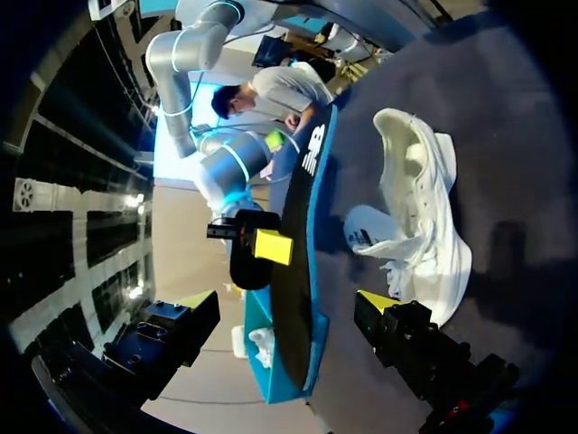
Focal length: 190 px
Could you estimate how far the insole @ (298, 272) is from the camera? Roughly is fine.
Answer:
Roughly 5 in from the viewpoint.
Find the depth of the spot at (373, 111). Roughly is fine.
Answer:
That's 14 in.
Less than 4 in from the camera: is that where the spot at (249, 241) is? Return a boolean.
Answer:
False
What's the camera depth reading for the spot at (394, 254)? Roughly is fine.
Answer:
That's 6 in.
distance camera the spot at (333, 117)
Roughly is fine.
Answer:
The camera is 5 in from the spot at (333, 117).
What distance separates the spot at (251, 219) from the camera? Roughly is fine.
Answer:
About 9 in.
Which is the far one, the spot at (330, 245) or the spot at (132, 151)?
Answer:
The spot at (132, 151) is more distant.
